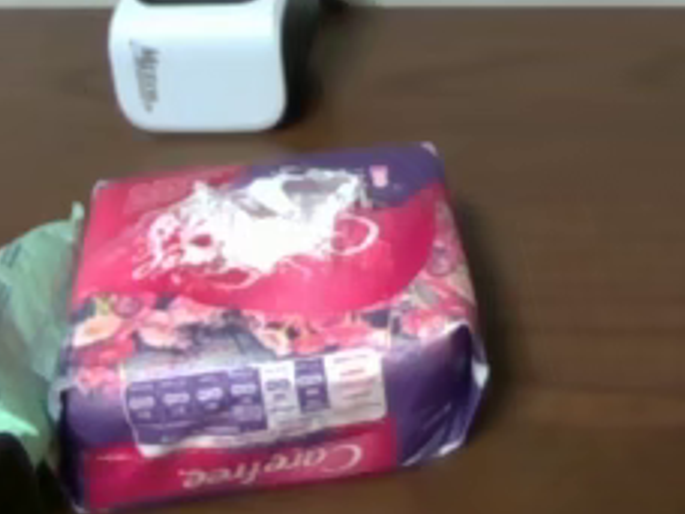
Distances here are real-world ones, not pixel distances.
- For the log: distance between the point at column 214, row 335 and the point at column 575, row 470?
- Approx. 11.8 centimetres.
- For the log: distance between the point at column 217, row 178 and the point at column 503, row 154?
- Approx. 15.8 centimetres.
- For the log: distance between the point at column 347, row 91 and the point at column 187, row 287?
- Approx. 24.2 centimetres.
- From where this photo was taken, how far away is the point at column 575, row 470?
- Approx. 30.5 centimetres.
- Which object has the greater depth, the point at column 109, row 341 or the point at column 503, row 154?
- The point at column 503, row 154.
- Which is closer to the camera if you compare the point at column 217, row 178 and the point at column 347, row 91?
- The point at column 217, row 178.
